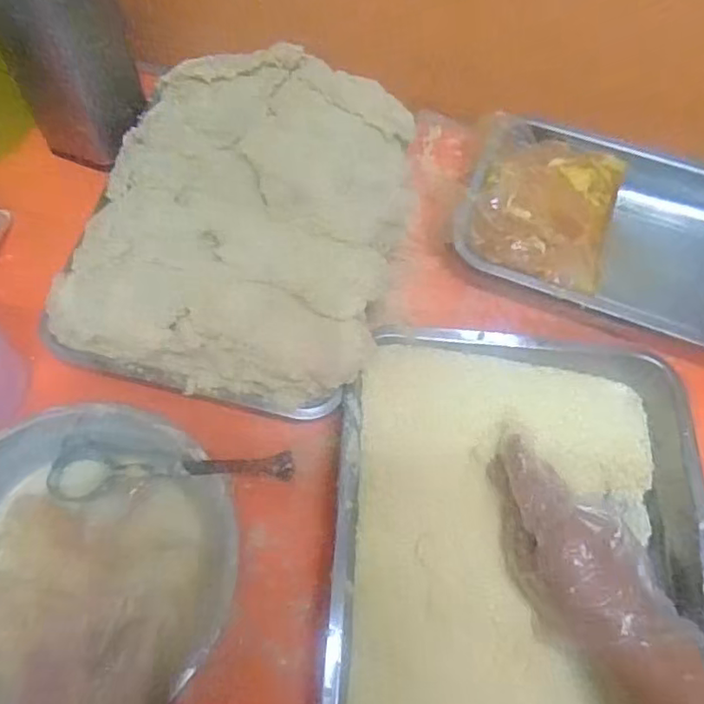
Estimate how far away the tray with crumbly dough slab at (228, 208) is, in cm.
56.1
